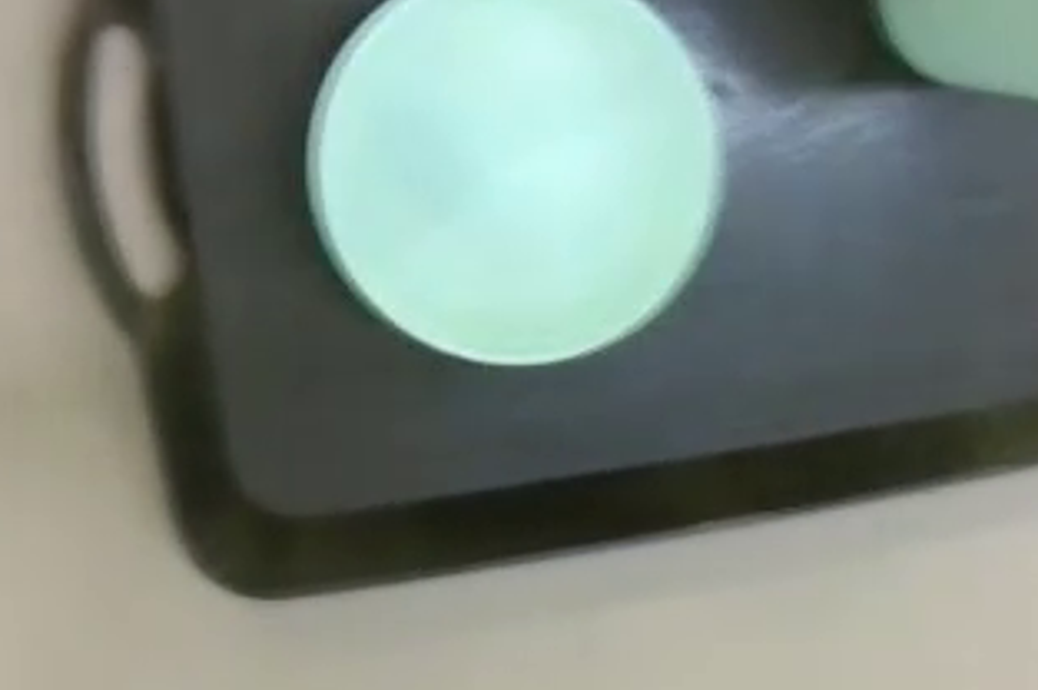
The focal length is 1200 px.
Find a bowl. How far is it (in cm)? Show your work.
Location: (515, 157)
Opposite edges: (306, 162), (724, 162)
Size in pixels = 724 - 306 = 418 px
Physical size ≈ 13.2 cm
Distance = focal length × physical size / size in pixels = 1200 × 13.2 / 418 = 37.9 cm
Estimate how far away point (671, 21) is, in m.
0.400
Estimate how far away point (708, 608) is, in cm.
46.6
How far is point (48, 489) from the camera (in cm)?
37.8
